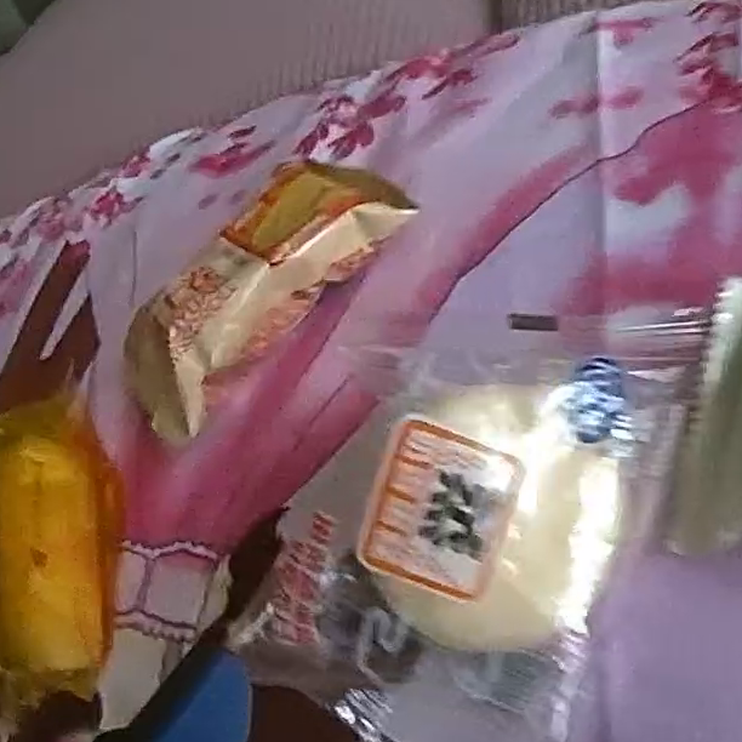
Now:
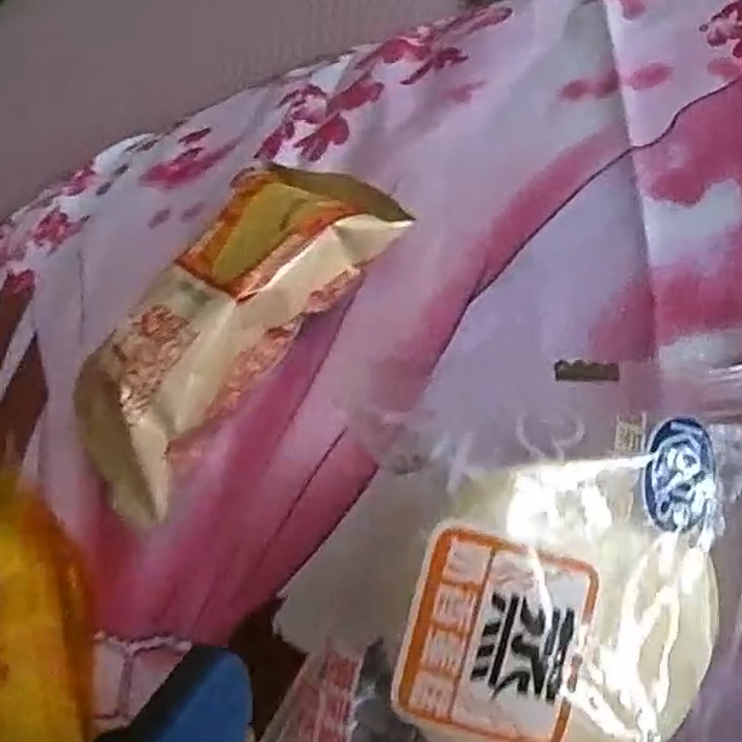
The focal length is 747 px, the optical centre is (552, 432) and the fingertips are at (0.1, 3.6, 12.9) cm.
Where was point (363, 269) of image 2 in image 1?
[375, 248]
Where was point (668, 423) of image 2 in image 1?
[591, 361]
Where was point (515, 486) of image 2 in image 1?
[464, 395]
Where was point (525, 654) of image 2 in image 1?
[461, 520]
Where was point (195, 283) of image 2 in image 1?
[236, 250]
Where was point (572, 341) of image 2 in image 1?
[536, 309]
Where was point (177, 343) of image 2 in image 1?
[218, 296]
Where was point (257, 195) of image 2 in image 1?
[292, 183]
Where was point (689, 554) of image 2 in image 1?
[600, 461]
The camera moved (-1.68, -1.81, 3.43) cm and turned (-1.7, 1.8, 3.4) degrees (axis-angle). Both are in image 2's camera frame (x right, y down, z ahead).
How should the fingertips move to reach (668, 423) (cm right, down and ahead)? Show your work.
Match in image 1: (591, 361)
Lens distortion: small
Corrected for the turn = (591, 361) rotated by (1.7, -1.8, -3.4) degrees = (563, 337)
Disparity in x = 563 − 668 = -105 px
Pixels from centre = 563 − 552 = 11 px
Depth = (focal length × move right − pixels from centre × move ahead) / disparity = (747 × (-1.68) − 11 × 3.43) / (-105) = (-1254.96 − 37.73) / (-105) = -1292.69 / (-105) = 12.3 cm
Right of the camera = (x − centre x) × depth / focal length = (668 − 552) × 12.3 / 747 = 1.9 cm
Down from the camera = (y − centre y) × depth / focal length = (423 − 432) × 12.3 / 747 = -0.1 cm
Offset = (right, down, depth) − fingertips = (1.9, -0.1, 12.3) − (0.1, 3.6, 12.9) = (1.8, -3.7, -0.6) cm
Between the fingers? no
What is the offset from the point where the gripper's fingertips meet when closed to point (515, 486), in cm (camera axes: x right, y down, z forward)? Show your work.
Match in image 1: (464, 395)
Lens distortion: small
Corrected for the turn = (464, 395) rotated by (1.7, -1.8, -3.4) degrees = (437, 379)
Disparity in y = 379 − 486 = -107 px
Pixels from centre = 379 − 432 = -53 px
Depth = (focal length × move down − pixels from centre × move ahead) / disparity = (747 × (-1.81) − (-53) × 3.43) / (-107) = (-1352.07 − (-181.79)) / (-107) = -1170.28 / (-107) = 10.9 cm
Right of the camera = (x − centre x) × depth / focal length = (515 − 552) × 10.9 / 747 = -0.5 cm
Down from the camera = (y − centre y) × depth / focal length = (486 − 432) × 10.9 / 747 = 0.8 cm
Offset = (right, down, depth) − fingertips = (-0.5, 0.8, 10.9) − (0.1, 3.6, 12.9) = (-0.6, -2.8, -2.0) cm
Between the fingers? no
